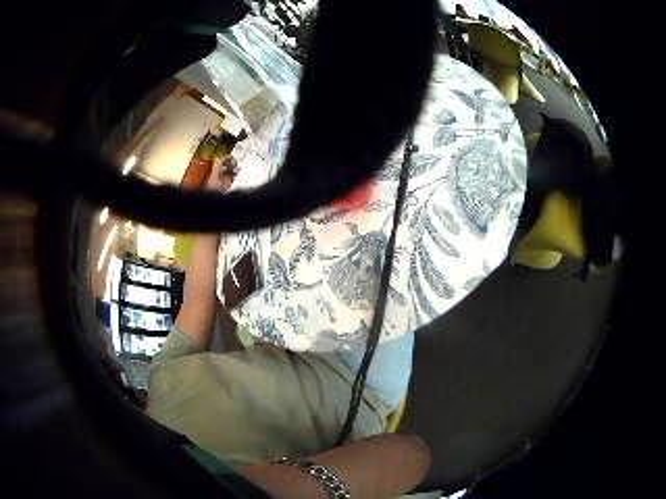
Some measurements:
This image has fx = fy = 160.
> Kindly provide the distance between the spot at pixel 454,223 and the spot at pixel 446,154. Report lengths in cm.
about 8.6 cm
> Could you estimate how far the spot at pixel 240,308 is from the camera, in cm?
about 26.8 cm
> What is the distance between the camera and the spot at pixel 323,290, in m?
about 0.189 m
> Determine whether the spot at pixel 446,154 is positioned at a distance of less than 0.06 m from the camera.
no
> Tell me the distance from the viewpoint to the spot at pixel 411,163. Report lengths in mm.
about 167 mm
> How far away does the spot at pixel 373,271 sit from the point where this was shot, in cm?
about 16.4 cm
